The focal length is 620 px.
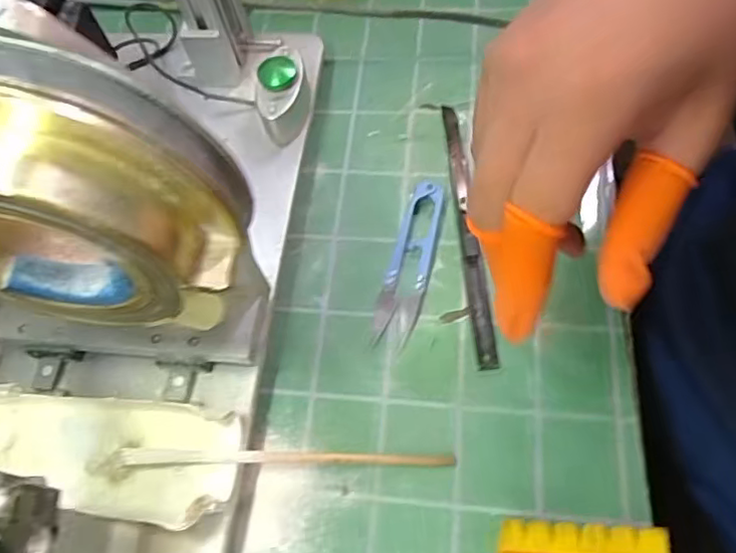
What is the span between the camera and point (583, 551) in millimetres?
259

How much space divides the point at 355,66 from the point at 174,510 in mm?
303

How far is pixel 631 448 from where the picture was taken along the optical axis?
300 mm

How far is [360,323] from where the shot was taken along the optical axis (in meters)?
0.344

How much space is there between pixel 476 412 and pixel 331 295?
0.104m

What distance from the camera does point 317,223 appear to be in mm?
377

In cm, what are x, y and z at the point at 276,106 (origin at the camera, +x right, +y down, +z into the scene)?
(-5.3, -9.9, 36.1)

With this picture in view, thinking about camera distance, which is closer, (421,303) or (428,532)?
(428,532)

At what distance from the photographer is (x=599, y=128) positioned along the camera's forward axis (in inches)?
7.63

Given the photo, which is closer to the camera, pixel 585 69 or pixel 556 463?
pixel 585 69

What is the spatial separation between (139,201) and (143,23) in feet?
1.018

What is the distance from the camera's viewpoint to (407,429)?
0.315 meters

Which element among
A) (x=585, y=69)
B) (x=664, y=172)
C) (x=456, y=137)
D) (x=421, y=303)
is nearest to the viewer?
(x=585, y=69)

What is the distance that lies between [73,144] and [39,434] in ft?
0.631

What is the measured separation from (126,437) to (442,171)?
0.233 meters

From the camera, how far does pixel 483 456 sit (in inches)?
12.00

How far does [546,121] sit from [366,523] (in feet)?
0.666

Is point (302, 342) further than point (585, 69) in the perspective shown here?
Yes

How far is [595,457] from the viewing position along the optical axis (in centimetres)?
29.9

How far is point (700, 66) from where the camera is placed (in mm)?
197

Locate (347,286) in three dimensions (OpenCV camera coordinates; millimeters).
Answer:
(-12, 5, 357)

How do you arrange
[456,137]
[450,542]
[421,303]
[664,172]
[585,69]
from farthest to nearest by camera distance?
[456,137] → [421,303] → [450,542] → [664,172] → [585,69]

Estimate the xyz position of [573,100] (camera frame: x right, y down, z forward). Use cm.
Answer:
(6.4, -5.4, 19.2)
